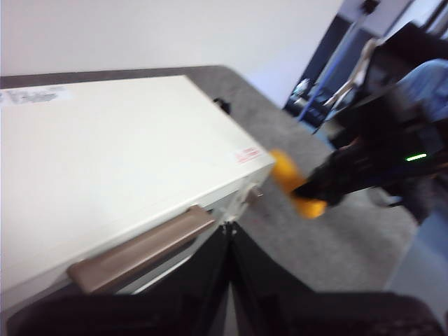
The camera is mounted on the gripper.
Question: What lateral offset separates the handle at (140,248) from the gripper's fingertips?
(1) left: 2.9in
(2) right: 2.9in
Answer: 1

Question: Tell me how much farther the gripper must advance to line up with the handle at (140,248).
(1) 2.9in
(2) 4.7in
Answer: 2

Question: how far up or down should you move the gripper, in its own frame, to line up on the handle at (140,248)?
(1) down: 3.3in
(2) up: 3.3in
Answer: 1

